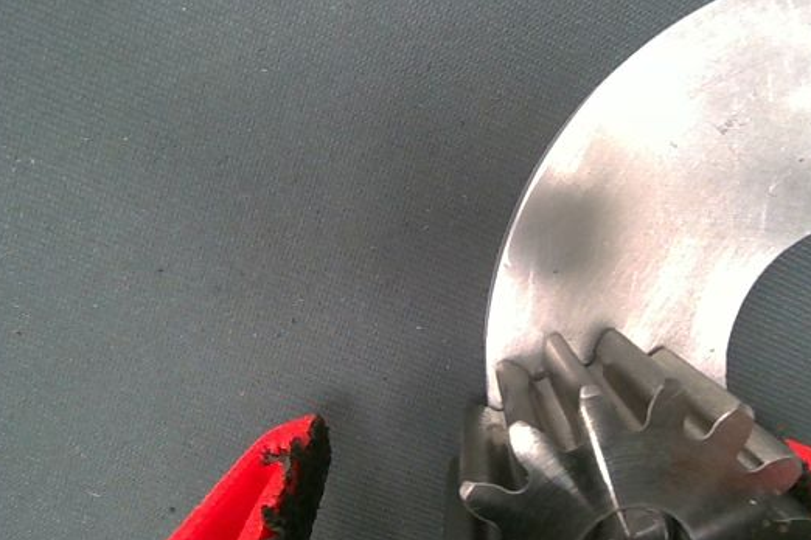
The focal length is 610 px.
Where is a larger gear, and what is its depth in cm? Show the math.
Pixel: (625, 522)
Edge pixels: (449, 499), (793, 499)
Size in the image = 793 − 449 = 344 px
Actual size ≈ 4.7 cm
Distance from the camera = focal length × actual size / size in the image = 610 × 4.7 / 344 = 8.3 cm
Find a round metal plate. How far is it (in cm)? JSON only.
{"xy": [704, 160], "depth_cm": 10.2}
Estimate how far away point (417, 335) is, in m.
0.111
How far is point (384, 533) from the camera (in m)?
0.117
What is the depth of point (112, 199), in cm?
10.2
